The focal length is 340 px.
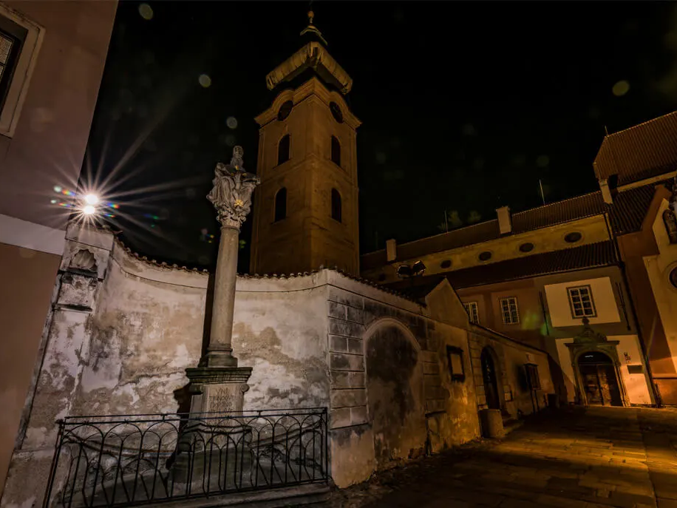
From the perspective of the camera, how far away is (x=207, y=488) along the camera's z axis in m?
5.40

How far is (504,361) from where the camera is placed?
15.7 m

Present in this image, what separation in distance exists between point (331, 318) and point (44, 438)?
4967 mm

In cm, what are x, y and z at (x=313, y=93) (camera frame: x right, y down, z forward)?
(-129, -839, 1782)

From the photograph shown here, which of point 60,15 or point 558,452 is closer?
point 60,15

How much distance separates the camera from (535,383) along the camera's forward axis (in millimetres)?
18578

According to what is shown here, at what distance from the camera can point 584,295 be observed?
72.0ft

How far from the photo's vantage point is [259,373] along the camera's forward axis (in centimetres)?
785

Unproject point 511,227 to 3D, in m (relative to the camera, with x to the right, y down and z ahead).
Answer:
(15.09, -2.33, 29.34)

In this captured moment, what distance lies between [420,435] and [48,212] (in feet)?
31.2

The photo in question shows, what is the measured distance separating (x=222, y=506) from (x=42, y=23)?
321 inches

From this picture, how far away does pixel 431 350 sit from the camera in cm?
1079

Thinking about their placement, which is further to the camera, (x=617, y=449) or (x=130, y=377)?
(x=617, y=449)

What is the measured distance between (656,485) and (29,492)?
1001 cm

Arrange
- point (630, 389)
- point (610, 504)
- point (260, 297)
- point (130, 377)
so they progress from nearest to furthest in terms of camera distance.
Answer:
point (610, 504) → point (130, 377) → point (260, 297) → point (630, 389)

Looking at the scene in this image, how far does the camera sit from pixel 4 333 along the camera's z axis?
4.51 meters

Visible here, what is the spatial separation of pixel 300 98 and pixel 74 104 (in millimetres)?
14155

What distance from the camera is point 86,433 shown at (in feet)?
20.0

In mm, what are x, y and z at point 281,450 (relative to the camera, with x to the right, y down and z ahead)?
(-1197, 4172, 7251)

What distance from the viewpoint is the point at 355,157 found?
2016cm

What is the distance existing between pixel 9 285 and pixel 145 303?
2.89 metres

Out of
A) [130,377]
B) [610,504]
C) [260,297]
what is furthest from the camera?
[260,297]

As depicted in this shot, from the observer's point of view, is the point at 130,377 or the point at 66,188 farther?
the point at 130,377
